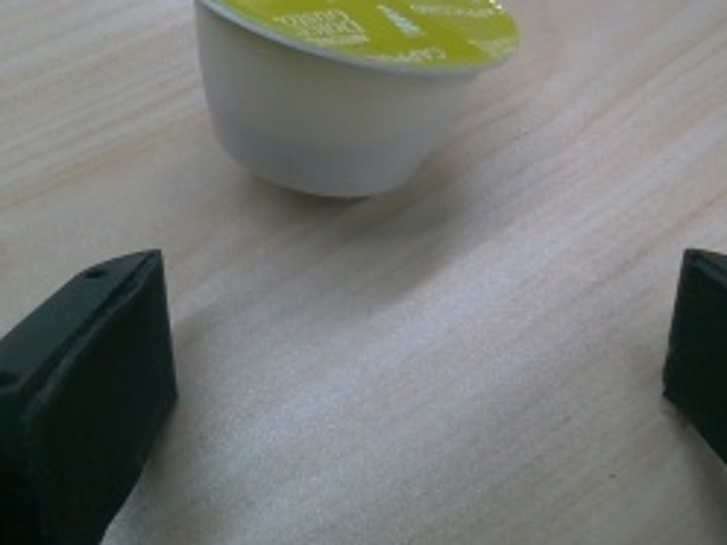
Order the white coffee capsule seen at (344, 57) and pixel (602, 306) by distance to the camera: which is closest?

white coffee capsule seen at (344, 57)

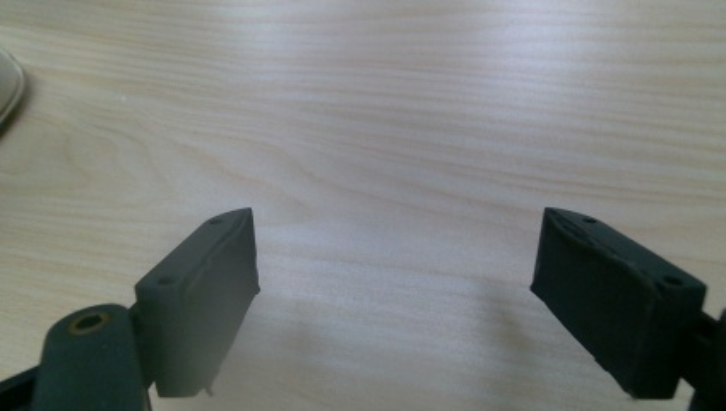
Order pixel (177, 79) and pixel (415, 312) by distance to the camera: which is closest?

pixel (415, 312)

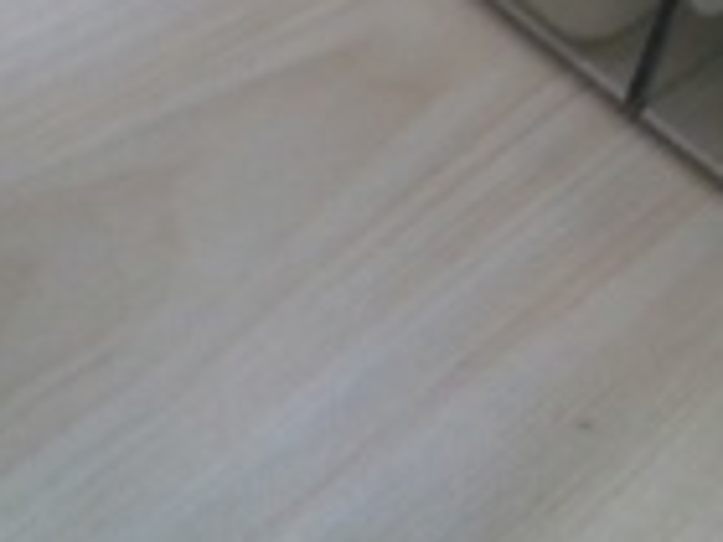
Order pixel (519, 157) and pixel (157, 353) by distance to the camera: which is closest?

pixel (157, 353)

